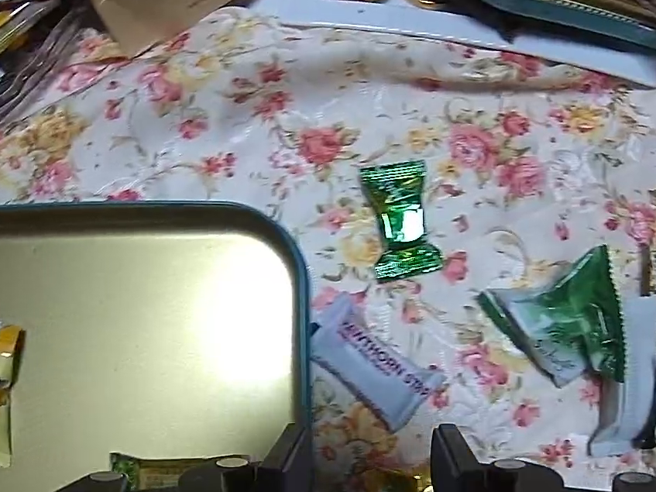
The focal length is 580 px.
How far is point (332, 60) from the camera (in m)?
0.281
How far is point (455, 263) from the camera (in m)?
0.294
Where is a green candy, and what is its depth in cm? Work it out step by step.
Position in the image: (393, 187)
Endpoints: (391, 164), (410, 276)
Span in pixels = sqrt((410 - 391)^2 + (276 - 164)^2) = 114 px
Real span: about 5.7 cm
Depth = focal length * real span / span in pixels = 580 * 5.7 / 114 = 29.0 cm
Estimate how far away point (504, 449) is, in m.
0.279
